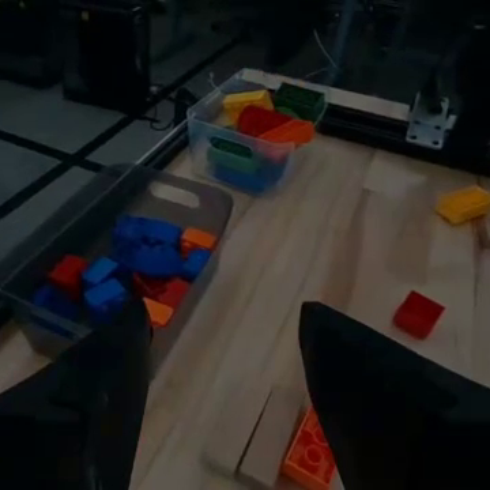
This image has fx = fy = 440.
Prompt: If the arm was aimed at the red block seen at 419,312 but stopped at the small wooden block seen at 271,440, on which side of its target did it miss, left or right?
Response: left

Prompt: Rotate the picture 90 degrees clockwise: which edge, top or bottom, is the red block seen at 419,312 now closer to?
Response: bottom

